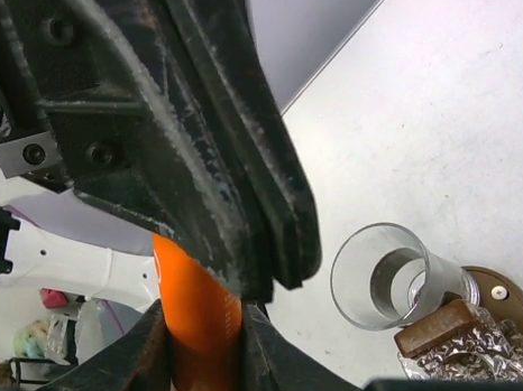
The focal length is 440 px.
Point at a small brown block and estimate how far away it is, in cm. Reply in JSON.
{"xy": [452, 318], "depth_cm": 31.2}
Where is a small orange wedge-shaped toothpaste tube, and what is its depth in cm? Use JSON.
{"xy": [202, 314], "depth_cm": 11.1}
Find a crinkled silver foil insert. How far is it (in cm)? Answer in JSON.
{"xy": [489, 352], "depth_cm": 29.7}
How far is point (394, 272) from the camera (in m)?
0.39
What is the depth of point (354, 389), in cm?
7.7
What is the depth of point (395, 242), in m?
0.36
